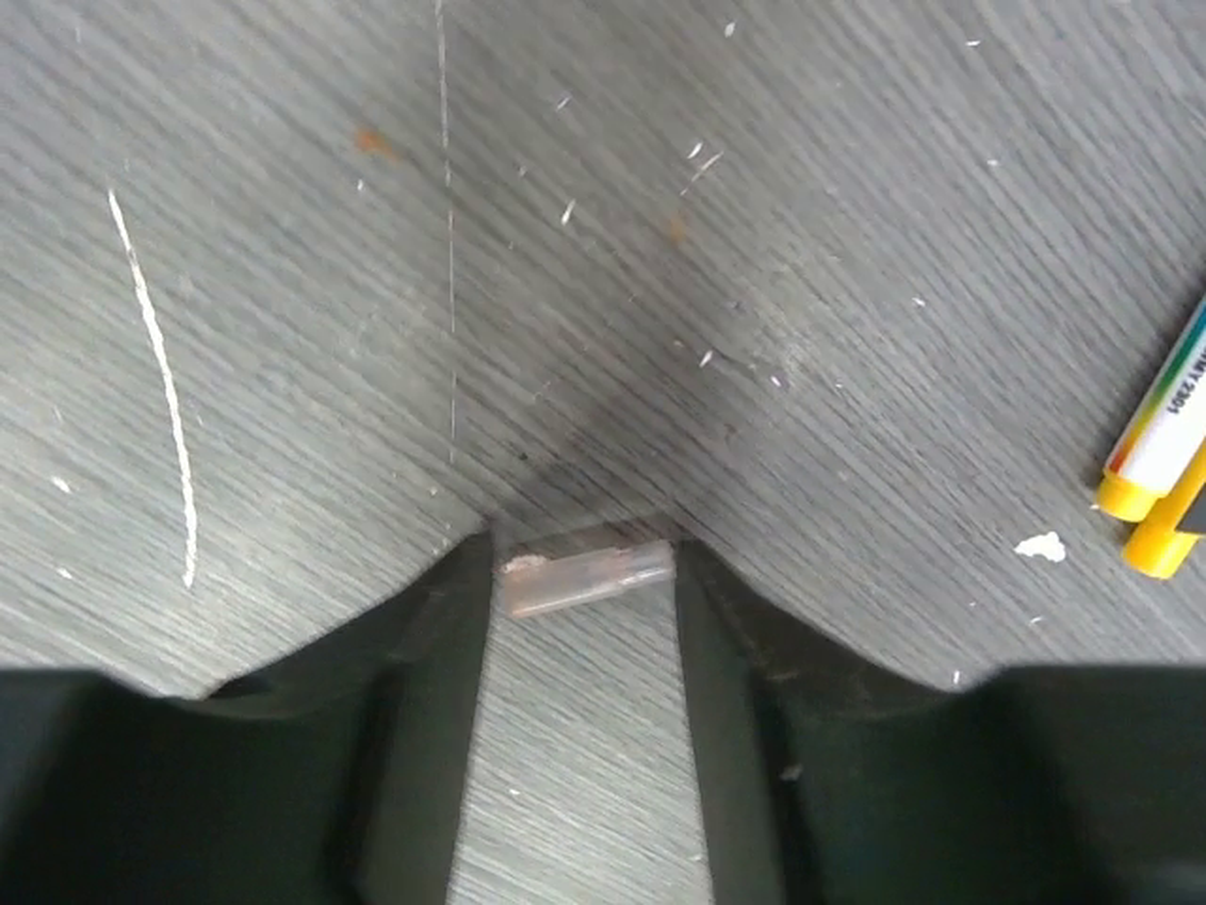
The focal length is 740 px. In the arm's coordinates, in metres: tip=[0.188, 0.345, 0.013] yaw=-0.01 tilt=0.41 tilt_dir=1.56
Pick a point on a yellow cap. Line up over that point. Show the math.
Yellow cap: at (1124, 500)
Where the gripper would land: (582, 545)
Offset right in the image ~ 0.101 m
Offset up in the image ~ 0.015 m
Image right, in the arm's axes = (cos(yaw), sin(yaw)) = (cos(-0.01), sin(-0.01)) = (1.000, -0.010)
Image up, in the arm's axes = (-sin(yaw), cos(yaw)) = (0.010, 1.000)
Move = offset right * image right + offset up * image up = 0.101 * (1.000, -0.010) + 0.015 * (0.010, 1.000) = (0.101, 0.014) m
Target = tip + move = (0.188, 0.345) + (0.101, 0.014) = (0.289, 0.359) m
Distance to move = sqrt(0.101**2 + 0.014**2) = 0.102 m
Lined up to begin with (within 0.02 m)? 0.102 >= 0.02, so no
